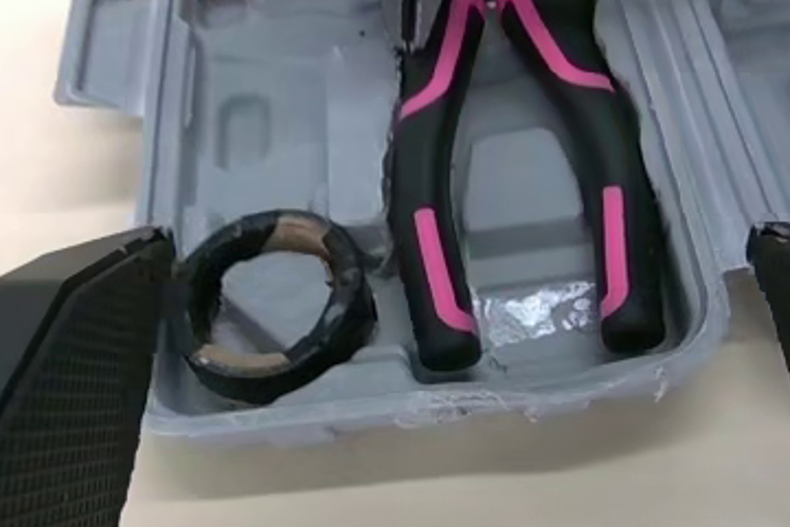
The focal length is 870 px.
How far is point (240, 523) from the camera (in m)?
0.165
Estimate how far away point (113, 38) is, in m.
0.222
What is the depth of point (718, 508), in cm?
15.0
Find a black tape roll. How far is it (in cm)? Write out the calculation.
Pixel: (246, 376)
Opposite edges: (179, 348), (361, 257)
Apparent size = sqrt((361 - 179)^2 + (348 - 257)^2) = 203 px
Actual size: about 4.2 cm
Depth = focal length * actual size / apparent size = 870 * 4.2 / 203 = 18.0 cm
